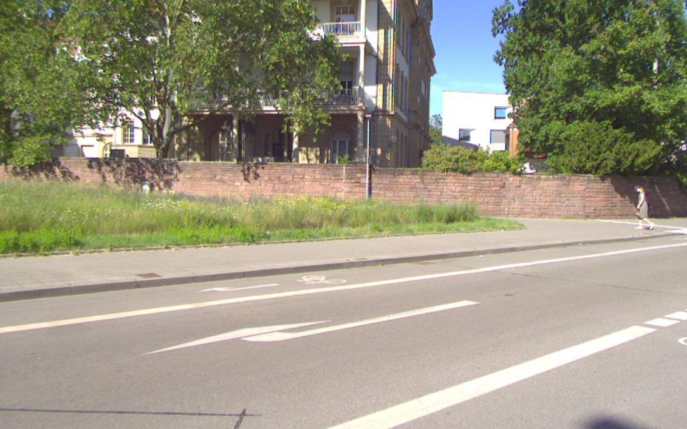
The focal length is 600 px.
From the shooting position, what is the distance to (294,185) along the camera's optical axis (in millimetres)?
30467

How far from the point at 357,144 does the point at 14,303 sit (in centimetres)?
3600

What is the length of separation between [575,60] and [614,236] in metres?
15.4

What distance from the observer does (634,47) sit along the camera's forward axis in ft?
104

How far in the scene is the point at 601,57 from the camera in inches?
1307

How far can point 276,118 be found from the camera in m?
43.8

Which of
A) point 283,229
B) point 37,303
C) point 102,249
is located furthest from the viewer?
point 283,229

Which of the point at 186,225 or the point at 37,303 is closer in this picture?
the point at 37,303

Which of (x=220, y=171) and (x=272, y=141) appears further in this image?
(x=272, y=141)

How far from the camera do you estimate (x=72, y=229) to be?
12509 mm

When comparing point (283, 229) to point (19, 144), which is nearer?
point (283, 229)

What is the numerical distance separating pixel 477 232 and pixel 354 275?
9328 mm

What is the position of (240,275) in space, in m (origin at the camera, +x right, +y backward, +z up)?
(-1.81, -10.48, -1.01)

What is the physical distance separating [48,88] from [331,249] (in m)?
21.2

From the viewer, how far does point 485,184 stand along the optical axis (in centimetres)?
3067

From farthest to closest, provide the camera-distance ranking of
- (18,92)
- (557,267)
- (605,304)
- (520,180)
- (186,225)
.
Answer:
(520,180) → (18,92) → (186,225) → (557,267) → (605,304)

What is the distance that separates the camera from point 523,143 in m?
56.9

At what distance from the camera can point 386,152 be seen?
42351mm

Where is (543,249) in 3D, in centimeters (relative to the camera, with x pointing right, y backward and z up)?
(541, -1680, -89)

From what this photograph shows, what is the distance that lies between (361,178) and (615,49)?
15.3m

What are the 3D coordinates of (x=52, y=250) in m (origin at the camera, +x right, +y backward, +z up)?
(-5.45, -11.02, -0.66)

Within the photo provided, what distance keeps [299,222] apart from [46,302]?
10.1 m

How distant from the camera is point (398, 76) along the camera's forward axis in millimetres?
45803
